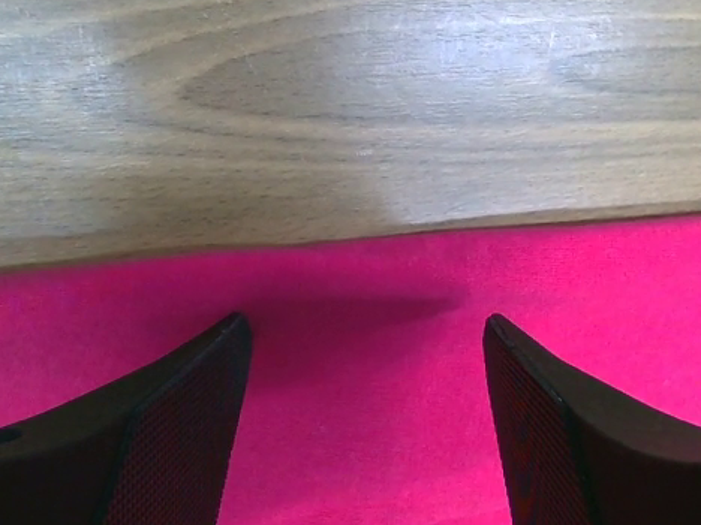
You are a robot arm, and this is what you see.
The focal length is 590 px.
The point at (424, 431) is at a depth of 17.4 cm.
The point at (625, 328) lies at roughly 18.2 cm from the camera.
As far as I can tell, the point at (226, 26) is 13.3 cm from the camera.
The camera is separated from the point at (399, 229) by 15.8 cm.
The z-distance from the camera to the point at (640, 81) is 16.1 cm.
